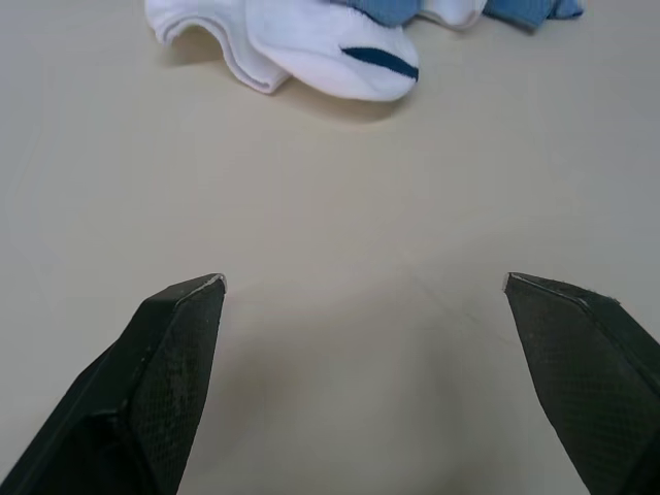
- If I'm looking through this camera, how far away is the surface at (429, 384)?
- The surface at (429, 384) sits about 11.3 cm away.
- From the camera, how far is the surface at (419, 324)?
- Depth: 13.0 cm.
- depth check: the surface at (203, 391) beyond the surface at (283, 120)?
- No
- Let me check the distance from the surface at (532, 323) to the surface at (283, 120).
- They're about 13.4 cm apart.
- Estimate depth: the surface at (532, 323).
- The camera is 8.9 cm from the surface at (532, 323).
- Estimate depth: the surface at (218, 293).
- Roughly 9.4 cm.
- please estimate depth for the surface at (367, 66)
- About 18.6 cm from the camera.
